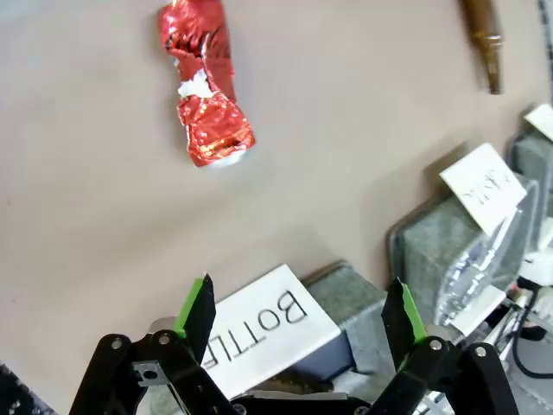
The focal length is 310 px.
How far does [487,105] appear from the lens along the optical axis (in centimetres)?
42.5

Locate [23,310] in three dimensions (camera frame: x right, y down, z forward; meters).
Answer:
(-0.249, 0.097, 0.226)

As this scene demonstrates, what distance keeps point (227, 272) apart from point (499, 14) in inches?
25.31

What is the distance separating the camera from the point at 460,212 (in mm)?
366

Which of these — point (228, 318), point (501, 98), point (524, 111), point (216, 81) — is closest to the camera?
point (216, 81)

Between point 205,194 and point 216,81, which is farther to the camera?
point 205,194

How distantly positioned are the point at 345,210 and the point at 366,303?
10.9cm

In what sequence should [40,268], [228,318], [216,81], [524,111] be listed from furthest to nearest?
[524,111] → [228,318] → [40,268] → [216,81]

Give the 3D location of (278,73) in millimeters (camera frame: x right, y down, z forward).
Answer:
(2, -129, 272)

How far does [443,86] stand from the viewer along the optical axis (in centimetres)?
36.6

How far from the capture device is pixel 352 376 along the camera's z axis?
0.440m

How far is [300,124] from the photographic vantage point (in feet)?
0.972

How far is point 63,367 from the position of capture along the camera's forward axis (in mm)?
259

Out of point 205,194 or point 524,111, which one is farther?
point 524,111

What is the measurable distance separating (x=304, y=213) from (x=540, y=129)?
525 millimetres

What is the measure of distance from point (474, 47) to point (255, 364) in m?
0.532

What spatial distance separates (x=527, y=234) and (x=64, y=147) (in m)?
0.666

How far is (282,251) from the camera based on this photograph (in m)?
0.330

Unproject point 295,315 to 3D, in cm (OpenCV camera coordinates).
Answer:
(1.8, 9.9, 29.2)

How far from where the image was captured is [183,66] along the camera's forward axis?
0.200 metres

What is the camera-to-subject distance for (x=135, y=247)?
0.262 meters

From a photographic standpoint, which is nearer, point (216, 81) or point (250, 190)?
point (216, 81)

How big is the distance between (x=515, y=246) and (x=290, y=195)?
1.529 ft
